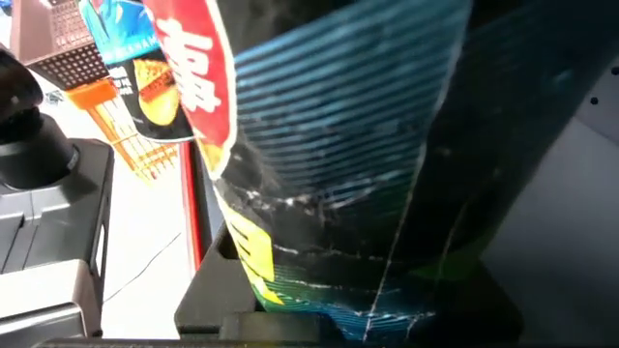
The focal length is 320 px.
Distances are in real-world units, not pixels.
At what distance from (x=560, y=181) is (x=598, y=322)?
0.095m

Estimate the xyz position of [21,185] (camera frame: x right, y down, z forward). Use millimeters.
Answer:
(-360, 15, 394)

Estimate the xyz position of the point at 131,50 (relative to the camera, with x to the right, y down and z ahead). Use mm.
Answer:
(-84, -58, 149)

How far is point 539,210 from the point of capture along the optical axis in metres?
0.209

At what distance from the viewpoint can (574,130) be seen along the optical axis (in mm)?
252

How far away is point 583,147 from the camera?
0.238 m

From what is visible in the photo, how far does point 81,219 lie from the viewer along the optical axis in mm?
390

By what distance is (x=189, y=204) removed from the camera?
230 millimetres

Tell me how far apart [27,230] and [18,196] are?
5.4 centimetres

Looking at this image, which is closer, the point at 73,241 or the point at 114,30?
the point at 114,30

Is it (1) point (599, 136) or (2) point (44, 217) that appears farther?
(2) point (44, 217)

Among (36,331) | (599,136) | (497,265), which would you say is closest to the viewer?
(497,265)

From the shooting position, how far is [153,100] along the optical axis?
0.548ft

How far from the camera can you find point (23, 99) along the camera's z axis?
0.351 m

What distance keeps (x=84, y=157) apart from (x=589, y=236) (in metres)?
0.560

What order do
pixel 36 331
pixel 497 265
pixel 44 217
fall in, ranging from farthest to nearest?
pixel 44 217
pixel 36 331
pixel 497 265

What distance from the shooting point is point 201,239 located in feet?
0.697

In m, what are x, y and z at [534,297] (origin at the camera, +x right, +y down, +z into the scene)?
(0.128, 0.070, 0.177)

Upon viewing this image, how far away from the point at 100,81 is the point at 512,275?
72.4 centimetres

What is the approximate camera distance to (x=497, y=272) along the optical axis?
18.8 cm

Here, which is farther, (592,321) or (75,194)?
(75,194)

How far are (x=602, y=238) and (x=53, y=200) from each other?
544 mm

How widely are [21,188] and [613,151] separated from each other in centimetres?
61.4
